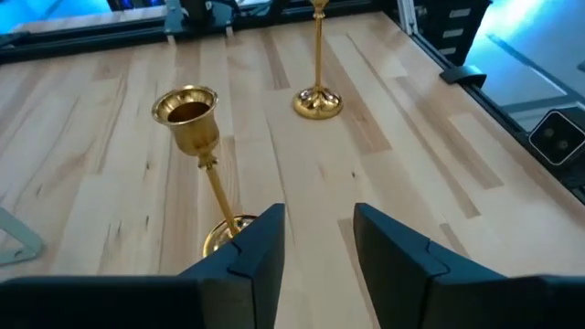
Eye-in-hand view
How far off is the surface at <408, 149> from whoever took this picture (inches)? Somewhere near 13.8 in.
How far off is the surface at <538, 150> from whoever took this picture (inches)? Somewhere near 12.8 in.
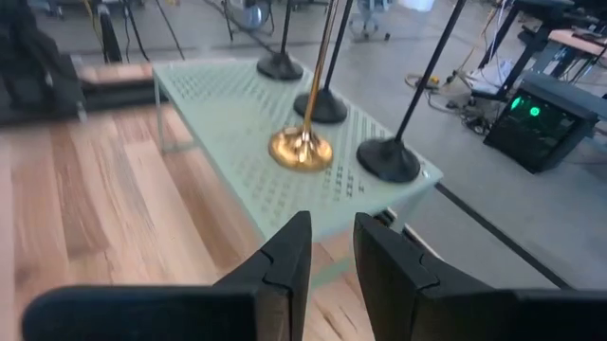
How far off is the surface at <63, 97> from whoever took this picture (inches)? Somewhere near 18.9 in.
How far off is the surface at <396, 29> from whoever took this picture (inches)? Somewhere near 178.5 in.
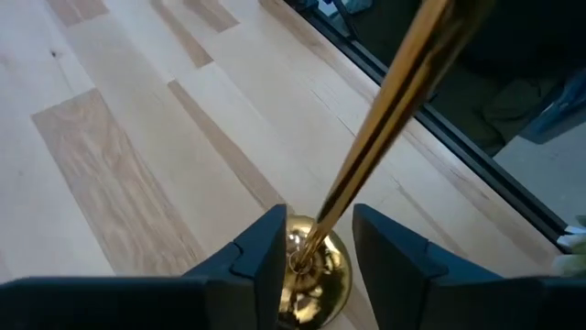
How far off is the surface at <209, 251> from whoever took this picture (inches)? Somewhere near 7.3 in.
How far off is the surface at <478, 216> from whoever took this picture (inches)? Somewhere near 8.3 in.
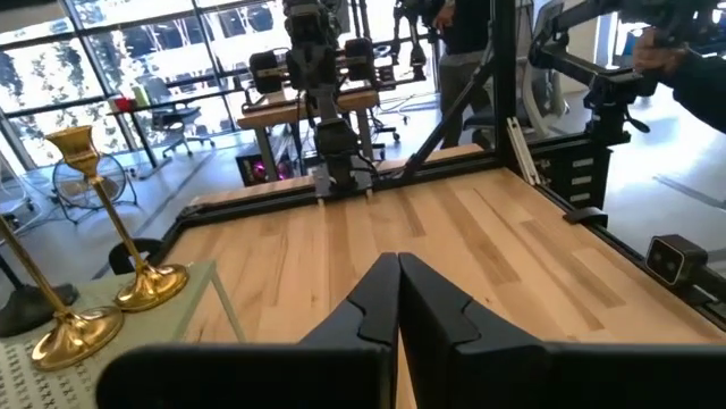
How far off is the surface at <540, 277> from whoever took this picture (inches)? Somewhere near 19.6 in.
How far off is the surface at <107, 110> from whoever took this picture (inches)? Somewhere near 169.6 in.
